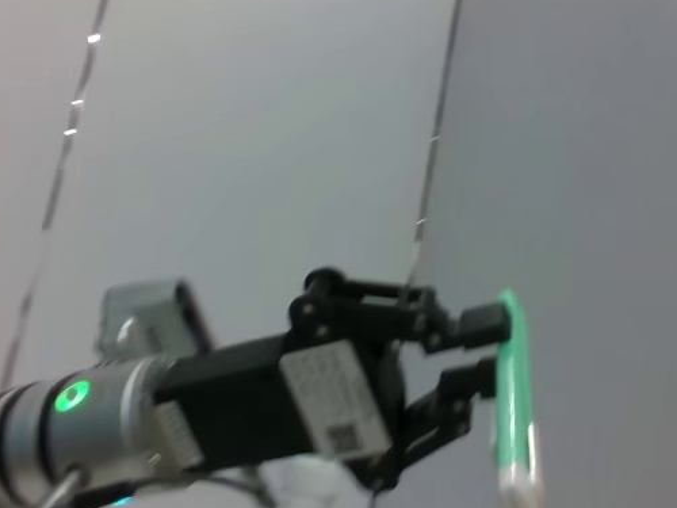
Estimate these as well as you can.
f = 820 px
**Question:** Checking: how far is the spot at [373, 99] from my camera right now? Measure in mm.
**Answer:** The scene depth at the spot at [373, 99] is 951mm.

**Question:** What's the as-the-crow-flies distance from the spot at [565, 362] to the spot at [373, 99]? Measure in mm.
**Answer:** Measured in 3D, the distance from the spot at [565, 362] to the spot at [373, 99] is 388mm.

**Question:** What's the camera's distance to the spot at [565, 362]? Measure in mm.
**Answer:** As far as I can tell, the spot at [565, 362] is 734mm from the camera.

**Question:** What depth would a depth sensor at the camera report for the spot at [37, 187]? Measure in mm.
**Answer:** The estimated depth of the spot at [37, 187] from the camera is 794mm.

